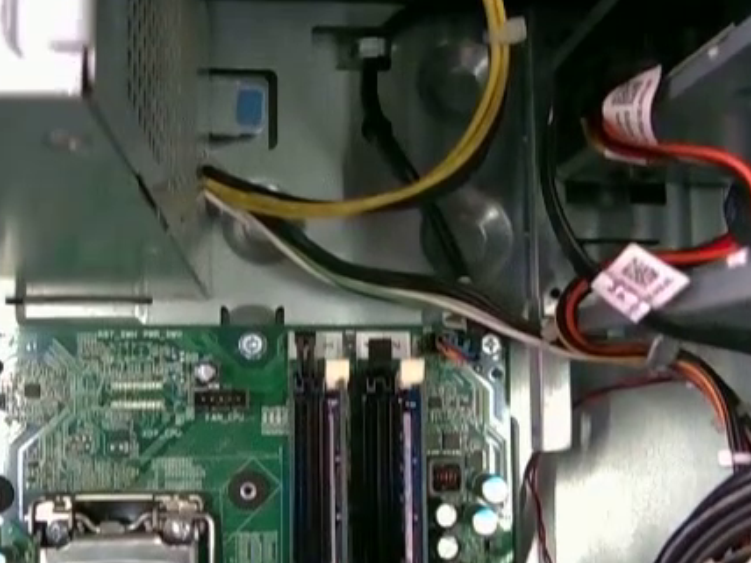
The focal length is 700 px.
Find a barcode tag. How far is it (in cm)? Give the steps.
Position in the image: (636, 285)
Edges: (616, 259), (662, 305)
Span in the image = √((662 - 616)² + (305 - 259)²) = 65 px
Physical span ≈ 1.4 cm
Distance = focal length · physical span / span in the image = 700 · 1.4 / 65 = 15.1 cm
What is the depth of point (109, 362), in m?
0.207
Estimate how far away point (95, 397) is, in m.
0.207
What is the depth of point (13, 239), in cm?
13.3
